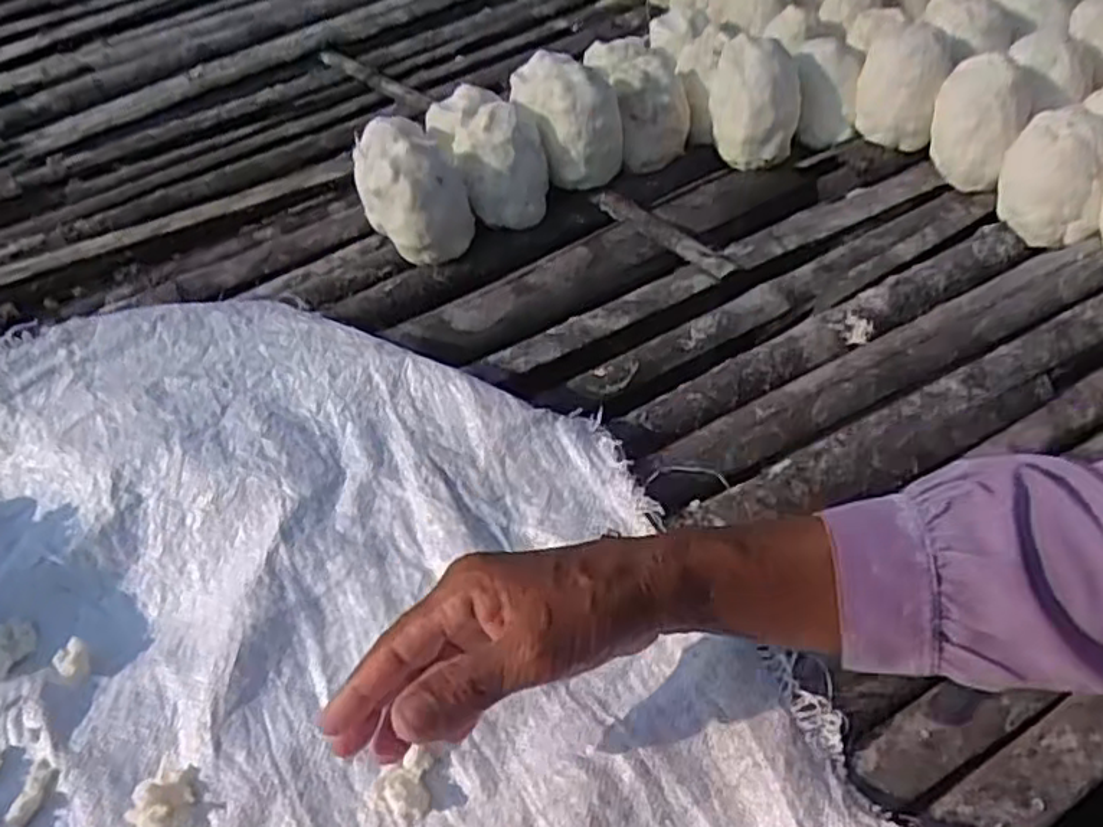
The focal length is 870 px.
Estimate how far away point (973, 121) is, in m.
0.72
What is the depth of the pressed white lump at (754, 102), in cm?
81.4
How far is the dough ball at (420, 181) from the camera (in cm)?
80.2
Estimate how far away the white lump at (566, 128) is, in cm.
83.7
